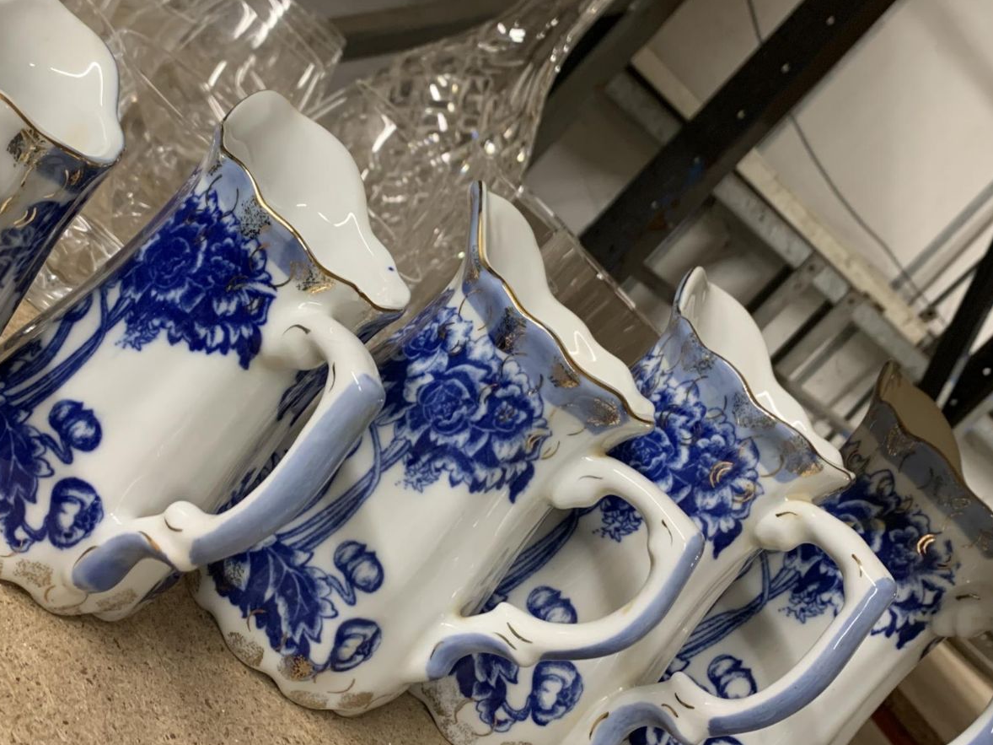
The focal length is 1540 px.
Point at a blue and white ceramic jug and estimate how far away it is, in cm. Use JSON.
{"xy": [452, 496], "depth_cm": 45.4}
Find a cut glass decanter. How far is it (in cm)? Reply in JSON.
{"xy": [506, 68], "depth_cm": 71.4}
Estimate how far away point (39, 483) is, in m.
0.414
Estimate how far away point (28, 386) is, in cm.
41.8
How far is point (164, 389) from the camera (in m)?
0.413
